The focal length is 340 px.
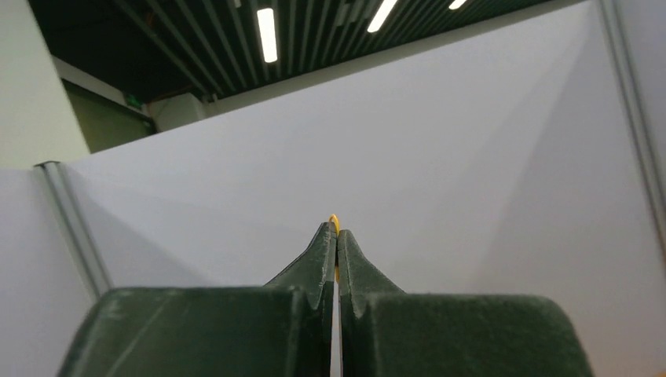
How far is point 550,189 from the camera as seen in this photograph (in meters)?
0.765

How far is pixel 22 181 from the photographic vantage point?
647 mm

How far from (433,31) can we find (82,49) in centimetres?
358.2

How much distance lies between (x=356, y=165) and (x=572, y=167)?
1.644 feet

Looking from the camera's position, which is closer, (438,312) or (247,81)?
(438,312)

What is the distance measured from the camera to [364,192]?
0.710 m

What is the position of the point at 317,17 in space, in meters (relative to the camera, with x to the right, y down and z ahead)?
(-0.211, -1.722, 3.334)

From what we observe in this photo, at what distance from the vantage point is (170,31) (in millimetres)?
3140

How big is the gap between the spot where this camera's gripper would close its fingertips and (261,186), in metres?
0.561

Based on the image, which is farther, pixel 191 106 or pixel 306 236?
pixel 191 106

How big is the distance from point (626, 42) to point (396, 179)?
0.580 m

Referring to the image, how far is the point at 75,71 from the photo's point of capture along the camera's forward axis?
315.4 cm

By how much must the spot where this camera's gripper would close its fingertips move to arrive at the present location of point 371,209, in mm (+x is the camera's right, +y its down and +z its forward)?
(70, 18, 565)

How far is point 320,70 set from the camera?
4210mm

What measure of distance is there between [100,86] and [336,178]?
3.737 meters

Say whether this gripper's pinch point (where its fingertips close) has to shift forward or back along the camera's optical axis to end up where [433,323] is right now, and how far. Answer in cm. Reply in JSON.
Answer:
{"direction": "back", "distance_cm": 11.7}

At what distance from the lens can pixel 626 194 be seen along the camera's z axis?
79.3cm

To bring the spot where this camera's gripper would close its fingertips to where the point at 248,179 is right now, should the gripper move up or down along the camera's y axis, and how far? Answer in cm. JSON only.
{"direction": "up", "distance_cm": 4.4}

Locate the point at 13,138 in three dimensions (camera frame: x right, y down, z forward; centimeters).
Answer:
(-126.6, -20.8, 130.6)

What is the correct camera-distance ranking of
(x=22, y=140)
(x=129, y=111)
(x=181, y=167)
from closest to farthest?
(x=181, y=167) → (x=22, y=140) → (x=129, y=111)

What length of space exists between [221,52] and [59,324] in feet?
11.360

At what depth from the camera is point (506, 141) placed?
0.741 m

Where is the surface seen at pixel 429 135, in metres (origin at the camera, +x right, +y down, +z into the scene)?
(0.191, -0.120, 0.718)

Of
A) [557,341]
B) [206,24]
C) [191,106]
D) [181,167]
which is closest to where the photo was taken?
[557,341]

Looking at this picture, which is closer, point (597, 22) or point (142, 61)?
point (597, 22)

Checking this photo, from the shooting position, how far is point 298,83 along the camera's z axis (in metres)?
4.227

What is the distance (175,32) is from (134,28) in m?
0.366
